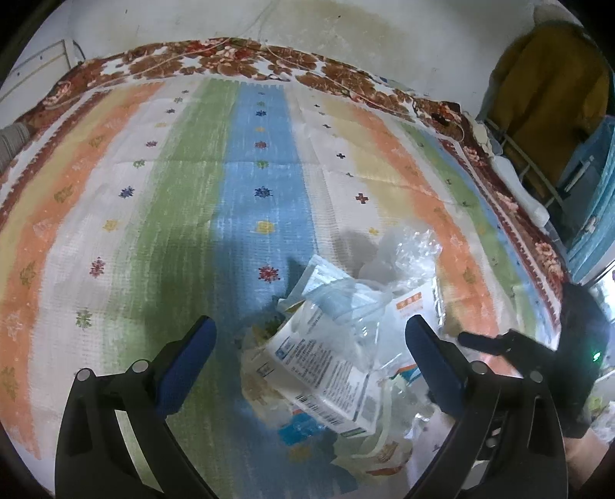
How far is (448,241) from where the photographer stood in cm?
36.8

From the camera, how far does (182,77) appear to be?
17.79 inches

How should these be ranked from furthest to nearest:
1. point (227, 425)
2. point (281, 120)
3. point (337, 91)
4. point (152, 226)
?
point (337, 91)
point (281, 120)
point (152, 226)
point (227, 425)

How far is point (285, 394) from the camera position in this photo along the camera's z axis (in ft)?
0.431

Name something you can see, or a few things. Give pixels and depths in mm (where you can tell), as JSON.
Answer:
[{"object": "mustard-yellow cloth", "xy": [545, 88]}, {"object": "woven mat", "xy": [153, 191], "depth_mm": 243}, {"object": "blanket", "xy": [215, 61], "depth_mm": 535}]

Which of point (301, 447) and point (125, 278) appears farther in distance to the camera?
point (125, 278)

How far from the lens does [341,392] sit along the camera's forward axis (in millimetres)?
136

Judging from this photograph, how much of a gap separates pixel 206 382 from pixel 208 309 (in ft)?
0.215

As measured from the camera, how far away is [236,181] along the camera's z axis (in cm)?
29.1

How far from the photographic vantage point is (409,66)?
29.22 inches

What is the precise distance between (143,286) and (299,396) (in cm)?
17.0

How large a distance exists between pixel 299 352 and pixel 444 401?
9.7 cm

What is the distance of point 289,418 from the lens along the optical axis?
156 mm

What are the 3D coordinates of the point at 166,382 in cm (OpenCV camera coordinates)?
(-4.9, 4.4, 6.0)

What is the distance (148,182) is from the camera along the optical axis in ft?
0.815

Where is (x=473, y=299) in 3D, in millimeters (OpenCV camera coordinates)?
(260, 73, 309)

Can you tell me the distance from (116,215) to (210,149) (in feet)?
0.572

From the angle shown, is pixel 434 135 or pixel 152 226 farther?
pixel 434 135
